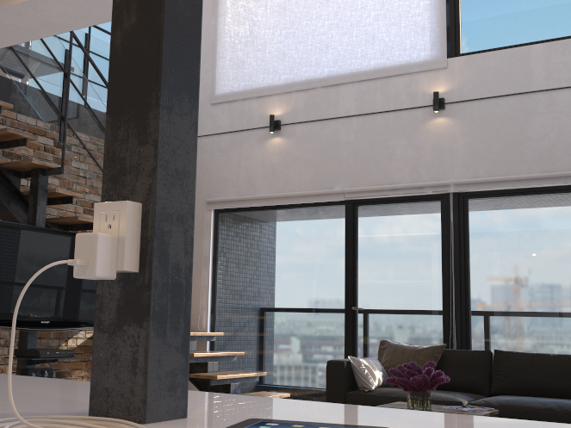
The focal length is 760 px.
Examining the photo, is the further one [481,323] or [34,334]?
[481,323]

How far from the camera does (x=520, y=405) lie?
17.3 feet

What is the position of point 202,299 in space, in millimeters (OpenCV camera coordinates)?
(-878, 902, 8074)

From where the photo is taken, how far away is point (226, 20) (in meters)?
8.41

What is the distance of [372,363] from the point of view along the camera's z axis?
6009 millimetres

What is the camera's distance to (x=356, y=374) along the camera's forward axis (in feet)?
19.4

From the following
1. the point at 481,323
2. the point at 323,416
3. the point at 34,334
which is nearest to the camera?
the point at 323,416

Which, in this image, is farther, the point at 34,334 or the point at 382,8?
the point at 382,8

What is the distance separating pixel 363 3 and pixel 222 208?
256cm

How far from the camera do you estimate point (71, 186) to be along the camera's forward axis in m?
7.31

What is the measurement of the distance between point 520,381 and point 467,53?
297 cm

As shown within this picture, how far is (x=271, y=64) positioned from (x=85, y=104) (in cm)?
249

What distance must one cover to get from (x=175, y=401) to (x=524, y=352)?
544cm

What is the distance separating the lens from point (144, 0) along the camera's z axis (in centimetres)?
110

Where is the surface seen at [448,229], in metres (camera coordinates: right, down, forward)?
(1.45, 0.14, 6.94)

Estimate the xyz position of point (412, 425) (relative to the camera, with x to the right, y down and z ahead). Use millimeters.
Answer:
(177, 296, 1090)

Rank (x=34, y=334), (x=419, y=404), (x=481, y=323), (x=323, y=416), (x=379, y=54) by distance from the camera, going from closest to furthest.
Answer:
(x=323, y=416) < (x=419, y=404) < (x=34, y=334) < (x=481, y=323) < (x=379, y=54)

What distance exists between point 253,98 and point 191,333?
2.56 meters

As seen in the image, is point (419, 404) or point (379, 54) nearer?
point (419, 404)

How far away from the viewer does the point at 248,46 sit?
822 cm

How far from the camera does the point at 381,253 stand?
7.27 metres

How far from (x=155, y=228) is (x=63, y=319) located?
512 cm

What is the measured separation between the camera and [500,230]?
22.2ft
